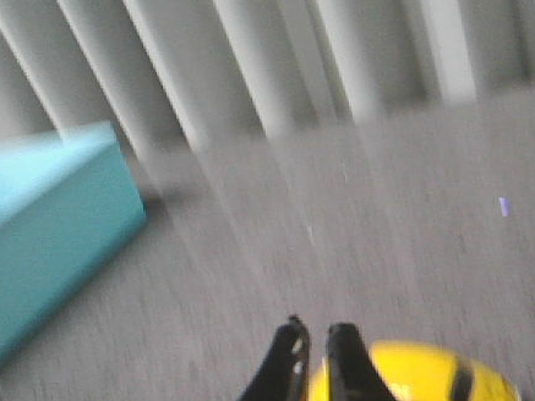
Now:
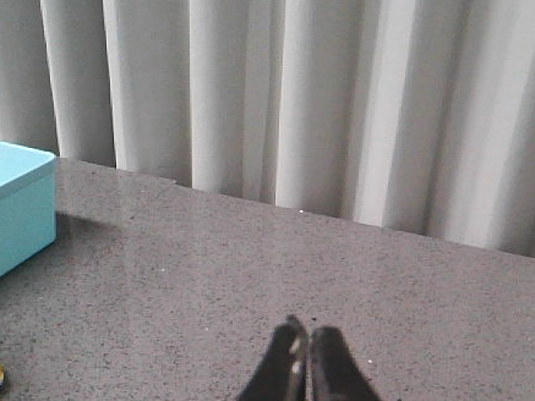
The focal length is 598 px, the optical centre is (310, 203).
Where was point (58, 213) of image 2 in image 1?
[144, 191]
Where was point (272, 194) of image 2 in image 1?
[347, 102]
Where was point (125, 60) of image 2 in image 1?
[153, 20]
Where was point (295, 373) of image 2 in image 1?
on the gripper
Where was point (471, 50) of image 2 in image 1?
out of view
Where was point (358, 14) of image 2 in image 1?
out of view
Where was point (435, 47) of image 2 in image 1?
out of view
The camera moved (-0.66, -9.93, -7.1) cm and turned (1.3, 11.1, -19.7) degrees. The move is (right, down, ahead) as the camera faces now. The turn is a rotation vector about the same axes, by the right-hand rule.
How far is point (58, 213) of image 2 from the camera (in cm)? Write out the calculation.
In image 1: (144, 191)
Lens distortion: small
Corrected for the turn = (144, 191) rotated by (-1.3, -11.1, 19.7) degrees = (26, 124)
Parallax in y = 124 − 213 = -89 px
Pixels from centre = 124 − 203 = -79 px
Depth = (focal length × move down − pixels from centre × move ahead) / parallax = (598 × (-9.93) − (-79) × (-7.1)) / (-89) = (-5938.14 − 560.9) / (-89) = -6499.04 / (-89) = 73.0 cm
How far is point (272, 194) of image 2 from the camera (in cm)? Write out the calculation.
In image 1: (347, 102)
Lens distortion: small
Corrected for the turn = (347, 102) rotated by (-1.3, -11.1, 19.7) degrees = (263, 114)
Parallax in y = 114 − 194 = -80 px
Pixels from centre = 114 − 203 = -89 px
Depth = (focal length × move down − pixels from centre × move ahead) / parallax = (598 × (-9.93) − (-89) × (-7.1)) / (-80) = (-5938.14 − 631.9) / (-80) = -6570.04 / (-80) = 82.1 cm
